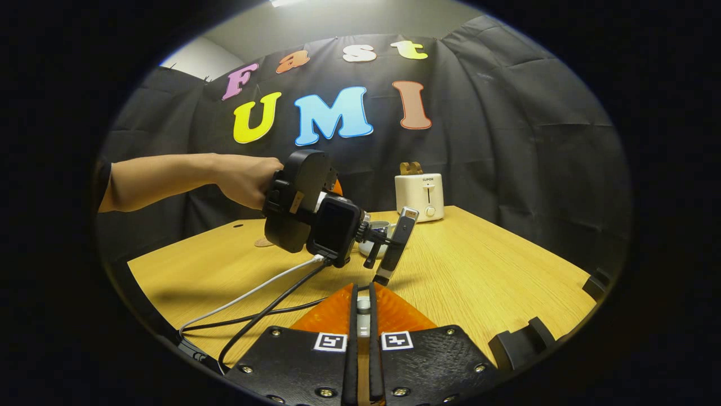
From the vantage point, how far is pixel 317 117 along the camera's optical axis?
0.701 meters

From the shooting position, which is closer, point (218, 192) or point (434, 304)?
point (434, 304)

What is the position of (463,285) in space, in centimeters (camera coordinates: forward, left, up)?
(20.7, -14.8, -12.7)

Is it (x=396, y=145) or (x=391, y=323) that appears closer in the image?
(x=391, y=323)

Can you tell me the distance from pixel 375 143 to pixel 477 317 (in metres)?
0.748

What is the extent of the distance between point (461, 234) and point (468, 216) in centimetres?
19.9

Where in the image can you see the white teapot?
(366,249)

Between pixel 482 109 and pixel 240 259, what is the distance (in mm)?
1108

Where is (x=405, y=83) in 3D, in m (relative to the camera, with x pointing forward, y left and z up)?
(0.663, -0.213, 0.684)

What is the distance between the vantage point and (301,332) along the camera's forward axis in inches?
2.47

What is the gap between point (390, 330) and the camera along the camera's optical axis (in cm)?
7.5

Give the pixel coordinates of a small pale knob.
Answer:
[364, 305]

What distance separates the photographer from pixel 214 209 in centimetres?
78.2

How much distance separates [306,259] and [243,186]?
0.810ft

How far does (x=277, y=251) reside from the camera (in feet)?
1.371

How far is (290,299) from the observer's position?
0.737 ft

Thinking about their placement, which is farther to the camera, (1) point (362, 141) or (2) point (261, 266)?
(1) point (362, 141)

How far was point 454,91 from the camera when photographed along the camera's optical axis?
635mm

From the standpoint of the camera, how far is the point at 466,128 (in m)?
0.657
